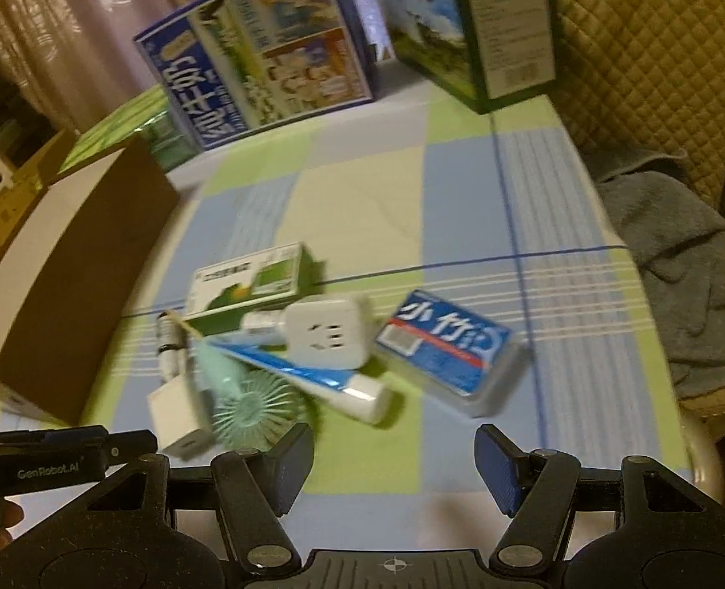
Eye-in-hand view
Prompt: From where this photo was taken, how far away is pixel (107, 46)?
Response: 127.2cm.

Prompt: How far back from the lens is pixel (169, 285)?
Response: 44.1cm.

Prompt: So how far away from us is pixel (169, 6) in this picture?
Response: 118.1cm.

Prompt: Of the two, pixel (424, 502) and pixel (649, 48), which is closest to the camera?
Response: Pixel (424, 502).

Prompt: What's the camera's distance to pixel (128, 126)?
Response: 58.3cm.

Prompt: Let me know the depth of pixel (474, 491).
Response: 22.3cm.

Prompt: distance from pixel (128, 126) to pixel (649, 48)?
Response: 82.0cm.

